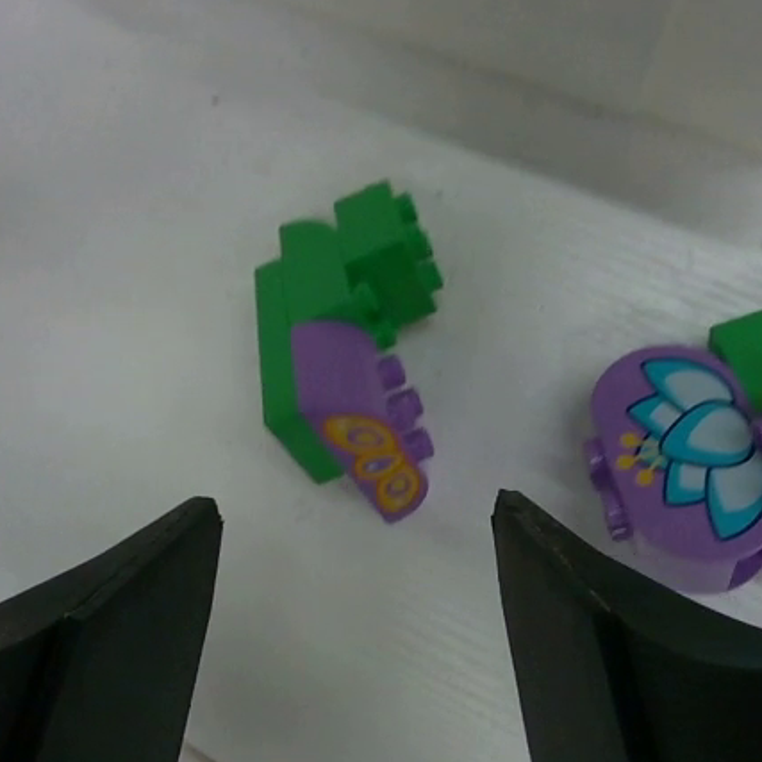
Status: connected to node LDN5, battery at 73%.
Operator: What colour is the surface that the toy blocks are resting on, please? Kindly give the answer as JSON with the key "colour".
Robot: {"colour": "white"}
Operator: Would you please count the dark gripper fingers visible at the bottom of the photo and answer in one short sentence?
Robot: There are two dark gripper fingers visible.
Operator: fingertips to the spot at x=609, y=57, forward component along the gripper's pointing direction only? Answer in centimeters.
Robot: 12.0 cm.
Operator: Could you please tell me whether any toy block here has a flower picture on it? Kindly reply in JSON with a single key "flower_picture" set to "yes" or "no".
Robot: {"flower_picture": "yes"}
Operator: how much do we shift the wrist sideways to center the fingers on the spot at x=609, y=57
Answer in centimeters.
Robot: Right 6.9 cm.
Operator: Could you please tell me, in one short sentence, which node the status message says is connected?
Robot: The connected node is LDN5.
